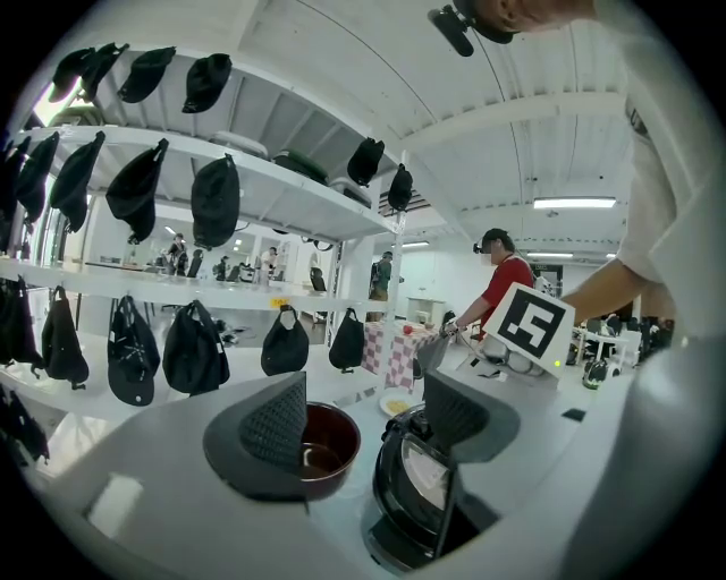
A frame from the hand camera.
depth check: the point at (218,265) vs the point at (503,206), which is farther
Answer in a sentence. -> Ranking the point at (218,265) and the point at (503,206) by depth, the farther comes out as the point at (218,265).
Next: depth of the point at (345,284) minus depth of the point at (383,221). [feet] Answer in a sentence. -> The distance from the camera to the point at (345,284) minus the distance to the point at (383,221) comes out to 1.6 feet.
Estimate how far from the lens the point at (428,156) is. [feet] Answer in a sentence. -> Looking through the camera, the point at (428,156) is about 6.2 feet away.
